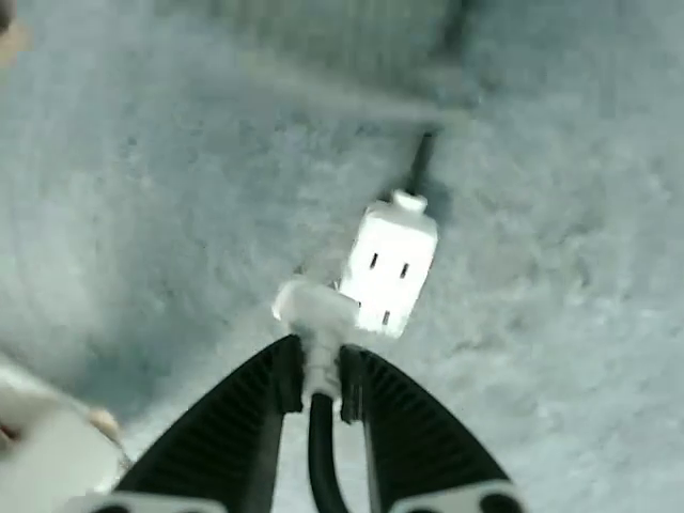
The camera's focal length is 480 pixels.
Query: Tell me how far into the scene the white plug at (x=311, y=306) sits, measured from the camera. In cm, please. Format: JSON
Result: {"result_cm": 13.5}
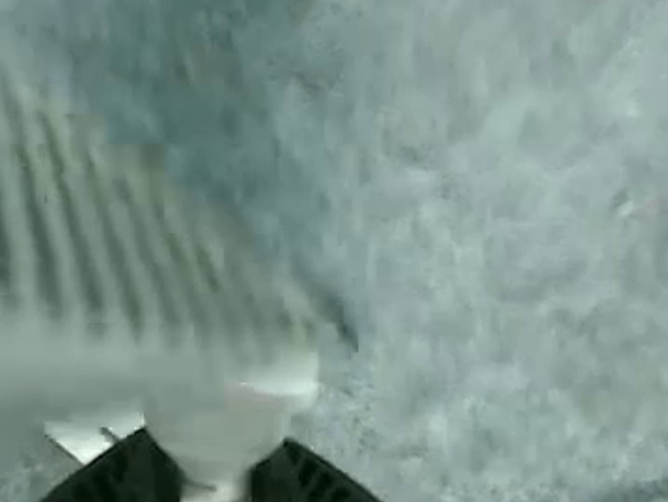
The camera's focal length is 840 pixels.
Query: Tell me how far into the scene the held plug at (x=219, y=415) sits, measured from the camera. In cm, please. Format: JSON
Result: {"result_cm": 10.6}
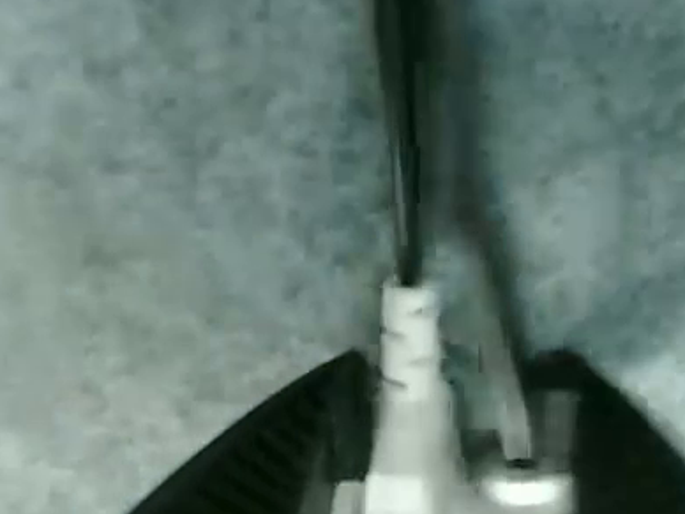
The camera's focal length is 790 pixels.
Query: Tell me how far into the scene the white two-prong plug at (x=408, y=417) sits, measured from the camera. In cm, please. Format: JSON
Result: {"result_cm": 10.9}
